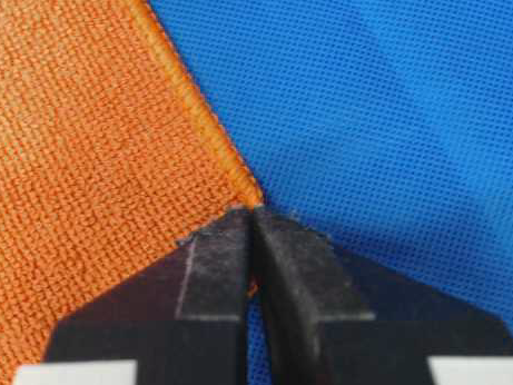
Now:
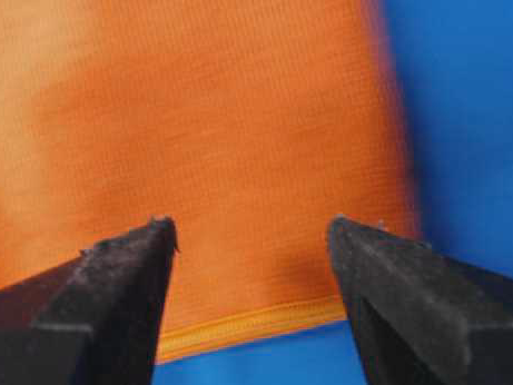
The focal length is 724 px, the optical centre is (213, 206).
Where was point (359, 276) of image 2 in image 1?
on the gripper
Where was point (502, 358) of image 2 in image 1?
on the gripper
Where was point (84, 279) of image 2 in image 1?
on the gripper
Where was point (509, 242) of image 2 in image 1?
out of view
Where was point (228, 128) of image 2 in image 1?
out of view
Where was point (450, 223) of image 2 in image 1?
out of view
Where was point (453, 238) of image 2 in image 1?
out of view
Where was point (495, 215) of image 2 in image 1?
out of view
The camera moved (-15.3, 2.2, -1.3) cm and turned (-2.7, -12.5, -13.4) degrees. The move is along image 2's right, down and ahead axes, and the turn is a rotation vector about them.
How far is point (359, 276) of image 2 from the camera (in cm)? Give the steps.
In image 1: it moves with the camera, so can't triangulate
Estimated depth ~ 13.9 cm
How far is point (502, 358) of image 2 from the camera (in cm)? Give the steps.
In image 1: it moves with the camera, so can't triangulate
Estimated depth ~ 8.2 cm
